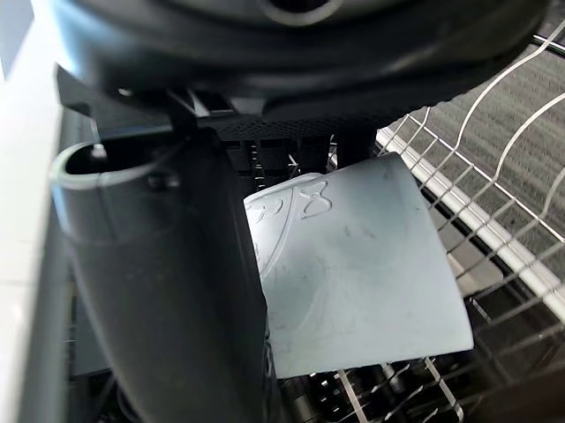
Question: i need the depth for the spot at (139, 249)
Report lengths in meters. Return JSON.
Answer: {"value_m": 0.04}

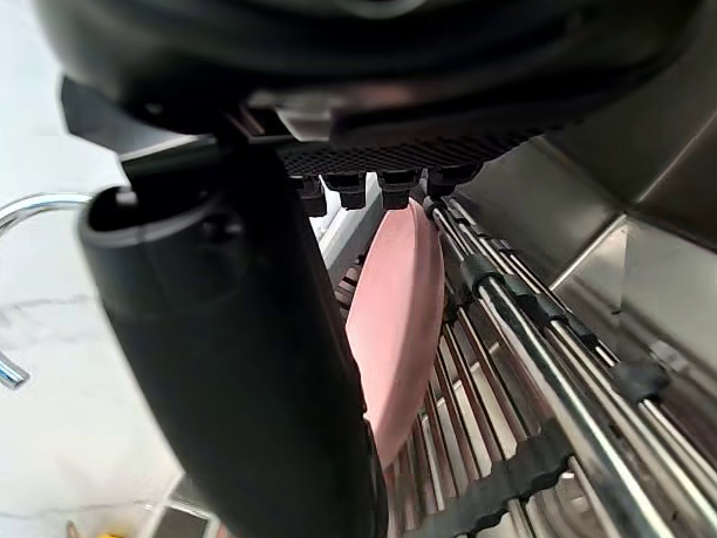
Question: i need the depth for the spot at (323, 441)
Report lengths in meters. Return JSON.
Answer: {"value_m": 0.07}

